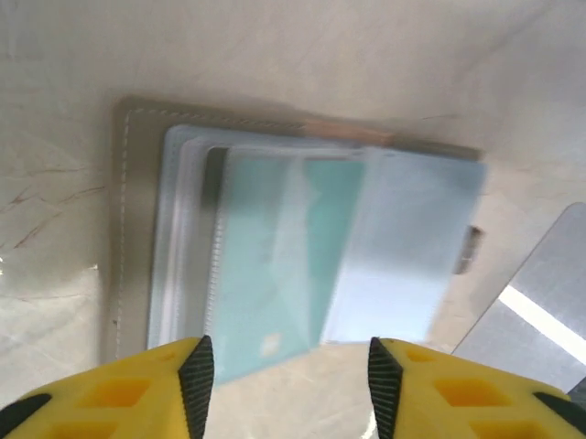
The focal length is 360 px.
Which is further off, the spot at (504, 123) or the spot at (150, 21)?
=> the spot at (504, 123)
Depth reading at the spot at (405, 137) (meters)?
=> ~0.16 m
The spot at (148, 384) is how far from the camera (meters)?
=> ~0.07 m
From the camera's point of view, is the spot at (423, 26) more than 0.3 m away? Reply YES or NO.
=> NO
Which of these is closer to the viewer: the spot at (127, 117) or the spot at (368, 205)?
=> the spot at (127, 117)
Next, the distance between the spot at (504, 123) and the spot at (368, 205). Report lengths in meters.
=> ~0.11 m
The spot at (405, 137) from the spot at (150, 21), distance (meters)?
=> ~0.11 m
